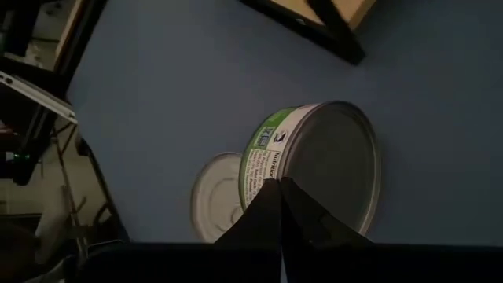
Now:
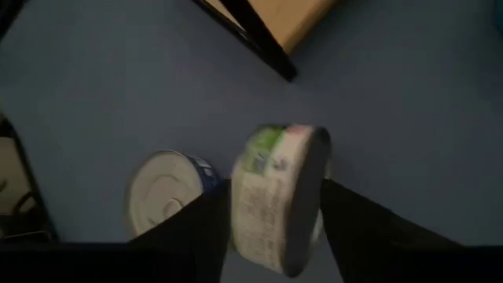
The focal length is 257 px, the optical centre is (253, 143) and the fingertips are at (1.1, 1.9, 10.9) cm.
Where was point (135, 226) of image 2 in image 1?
[202, 232]
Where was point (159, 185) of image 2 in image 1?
[223, 190]
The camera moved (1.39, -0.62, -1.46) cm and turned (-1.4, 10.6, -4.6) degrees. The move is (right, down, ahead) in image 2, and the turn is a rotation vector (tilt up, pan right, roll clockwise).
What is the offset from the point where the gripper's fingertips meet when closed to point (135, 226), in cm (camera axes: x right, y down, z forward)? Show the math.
Match in image 1: (202, 232)
Lens distortion: small
With the camera's turn undone = (202, 232) rotated by (1.4, -10.6, 4.6) degrees = (143, 223)
Shift in x = 143 − 135 = 8 px, too small to triangulate
Depth by eye ≈ 20.7 cm
Right of the camera = (x − centre x) × depth / focal length = (135 − 253) × 20.7 / 257 = -9.5 cm
Down from the camera = (y − centre y) × depth / focal length = (226 − 143) × 20.7 / 257 = 6.7 cm
From the fingertips = (right, down, depth) − fingertips = (-9.5, 6.7, 20.7) − (1.1, 1.9, 10.9) = (-10.6, 4.8, 9.8) cm
Would the fingertips close on that exact spot? no
